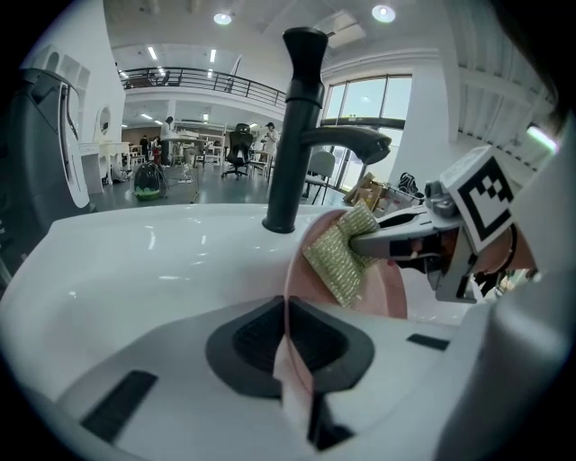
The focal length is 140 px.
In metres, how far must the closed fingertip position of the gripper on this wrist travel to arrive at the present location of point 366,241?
0.098

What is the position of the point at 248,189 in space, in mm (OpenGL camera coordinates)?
(-616, 686, -2187)

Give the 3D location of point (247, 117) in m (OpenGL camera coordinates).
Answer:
(-1.629, 4.794, -4.658)

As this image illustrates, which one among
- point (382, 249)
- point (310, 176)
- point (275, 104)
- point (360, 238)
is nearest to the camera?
point (382, 249)

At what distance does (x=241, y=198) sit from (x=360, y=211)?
1752 millimetres

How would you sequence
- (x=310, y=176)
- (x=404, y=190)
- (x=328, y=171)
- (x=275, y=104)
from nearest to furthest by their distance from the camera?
1. (x=328, y=171)
2. (x=310, y=176)
3. (x=404, y=190)
4. (x=275, y=104)

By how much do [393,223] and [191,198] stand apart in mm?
1785

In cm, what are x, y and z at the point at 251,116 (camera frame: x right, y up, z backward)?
(-139.4, 468.3, -452.4)

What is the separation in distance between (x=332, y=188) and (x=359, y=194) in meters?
1.811

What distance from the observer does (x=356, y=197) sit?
3.052 metres

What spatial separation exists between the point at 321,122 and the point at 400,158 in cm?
344.8

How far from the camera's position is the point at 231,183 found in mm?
2370

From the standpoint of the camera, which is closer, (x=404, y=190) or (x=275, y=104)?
(x=404, y=190)

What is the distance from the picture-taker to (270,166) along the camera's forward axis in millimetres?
2712

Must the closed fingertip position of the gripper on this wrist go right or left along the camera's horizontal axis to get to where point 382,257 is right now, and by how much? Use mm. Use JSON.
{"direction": "right", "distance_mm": 97}

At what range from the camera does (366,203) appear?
9.380ft

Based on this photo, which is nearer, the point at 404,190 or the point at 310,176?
the point at 310,176

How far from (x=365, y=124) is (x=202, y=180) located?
4749 mm

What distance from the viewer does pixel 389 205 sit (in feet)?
8.213

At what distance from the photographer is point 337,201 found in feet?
9.727

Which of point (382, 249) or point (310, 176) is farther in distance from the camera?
point (310, 176)

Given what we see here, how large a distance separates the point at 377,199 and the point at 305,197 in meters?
1.818

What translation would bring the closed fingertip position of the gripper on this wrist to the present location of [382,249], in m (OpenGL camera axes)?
(0.095, 0.032, -0.016)

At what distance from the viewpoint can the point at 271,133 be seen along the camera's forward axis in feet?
10.312

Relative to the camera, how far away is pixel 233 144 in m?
2.367

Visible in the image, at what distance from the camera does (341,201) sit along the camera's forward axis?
3.147m
